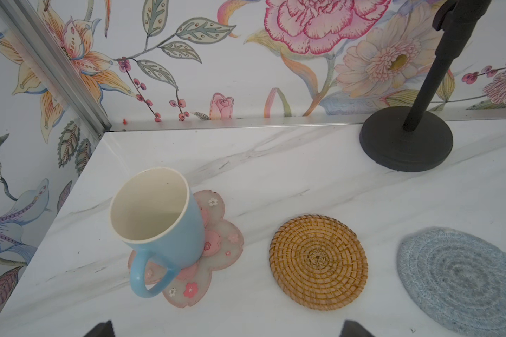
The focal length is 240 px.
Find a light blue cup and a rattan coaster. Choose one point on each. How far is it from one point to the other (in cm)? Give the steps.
Light blue cup: pixel (141, 210), depth ≈ 27.0 cm
Rattan coaster: pixel (316, 253), depth ≈ 27.8 cm
Offset in the image plane ≈ 20.9 cm
Depth offset = 27.8 - 27.0 = 0.8 cm
Total distance = √(offset in the image plane² + depth offset²) = √(20.9² + 0.8²) = 20.9 cm
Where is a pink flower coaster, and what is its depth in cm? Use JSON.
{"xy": [222, 249], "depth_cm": 30.7}
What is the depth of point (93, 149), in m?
0.53
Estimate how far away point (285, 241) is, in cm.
29.3
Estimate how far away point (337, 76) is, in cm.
37.4
